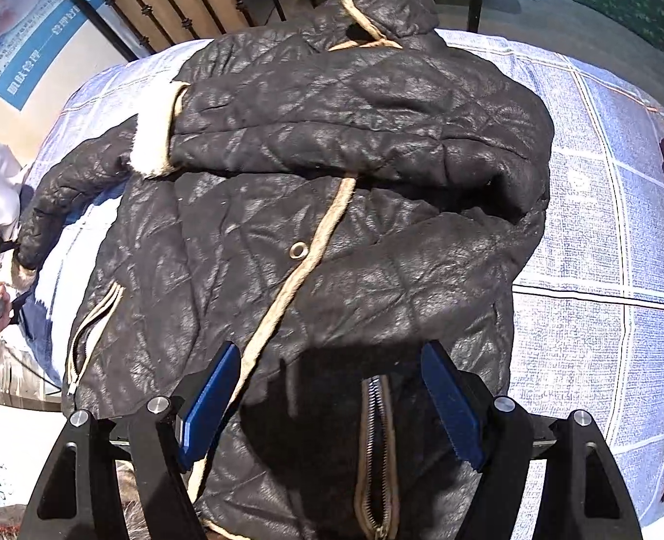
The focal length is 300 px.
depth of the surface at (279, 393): 0.20 m
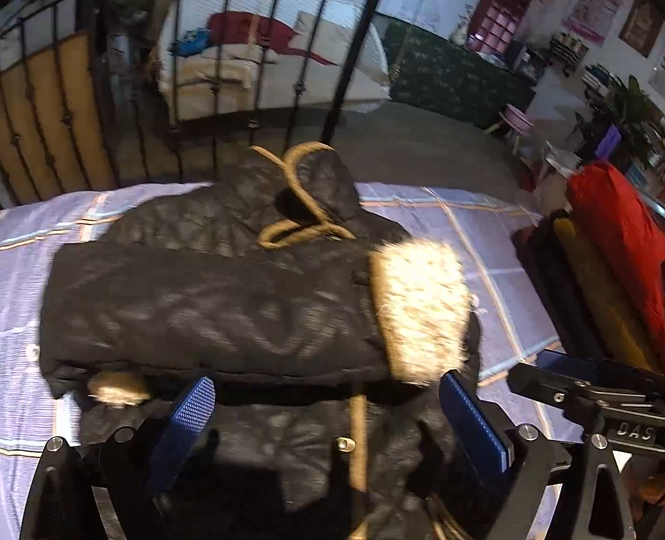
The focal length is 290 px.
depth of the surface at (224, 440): 0.18 m
